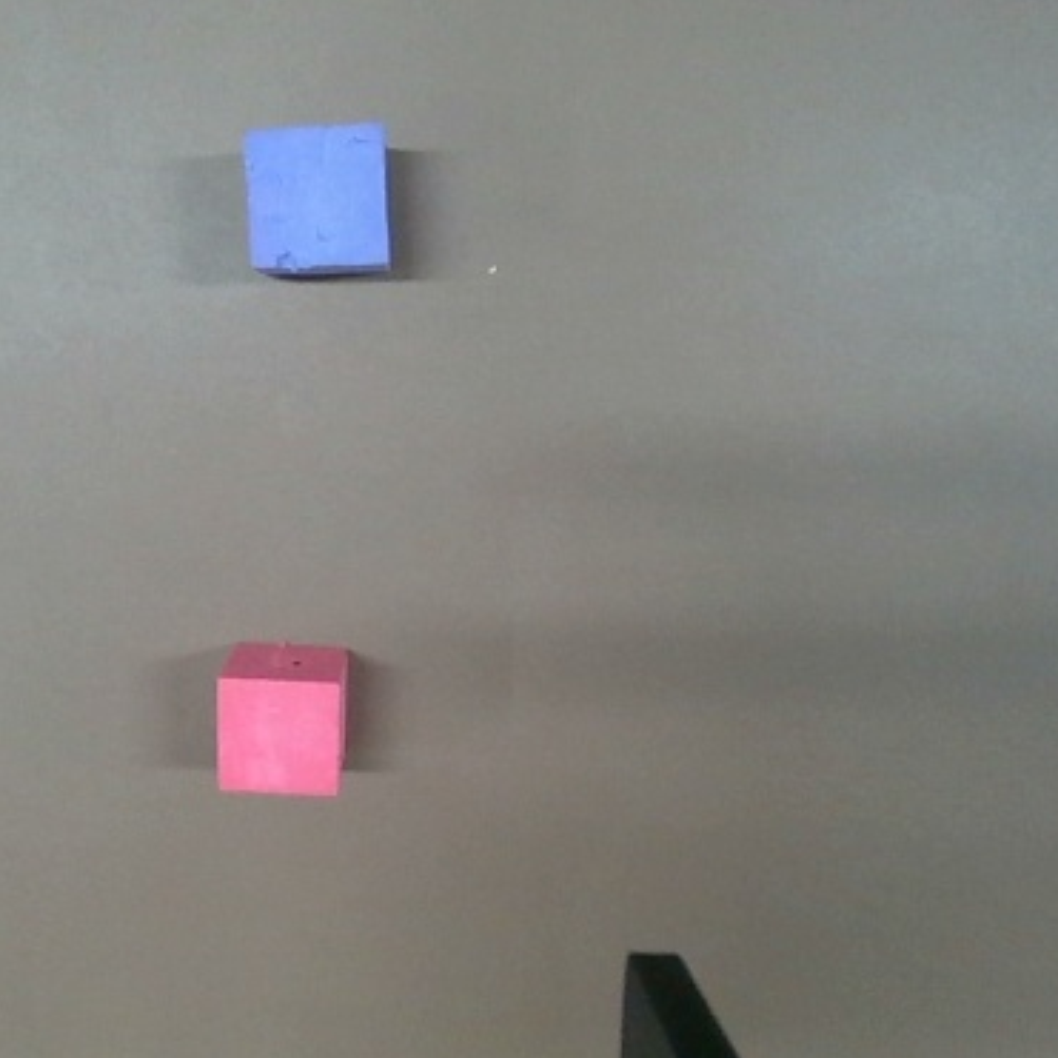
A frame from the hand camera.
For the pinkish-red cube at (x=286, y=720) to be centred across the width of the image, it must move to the right.
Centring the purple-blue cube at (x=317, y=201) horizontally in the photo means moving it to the right.
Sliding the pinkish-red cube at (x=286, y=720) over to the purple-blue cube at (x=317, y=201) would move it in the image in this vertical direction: up.
